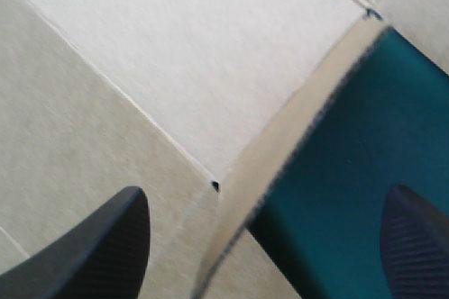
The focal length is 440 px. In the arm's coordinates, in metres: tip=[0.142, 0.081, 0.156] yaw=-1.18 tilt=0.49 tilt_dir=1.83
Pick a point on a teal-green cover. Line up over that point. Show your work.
Teal-green cover: at (400, 123)
Going straight down, the gripper lands at: (341, 134)
Gap right in the picture ≈ 0.023 m
Gap up in the picture ≈ 0.008 m
Picture right, in the arm's axes = (cos(yaw), sin(yaw)) = (cos(-1.18), sin(-1.18)) = (0.381, -0.925)
Picture up, in the arm's axes = (-sin(yaw), cos(yaw)) = (0.925, 0.381)
Move = gap right * picture right + gap up * picture up = 0.023 * (0.381, -0.925) + 0.008 * (0.925, 0.381) = (0.016, -0.018) m
New position = tip + move = (0.142, 0.081) + (0.016, -0.018) = (0.158, 0.063) m
Distance to move = sqrt(0.016^2 + (-0.018)^2) = 0.024 m
Already lined up (within 0.02 m)? 0.024 >= 0.02, so no
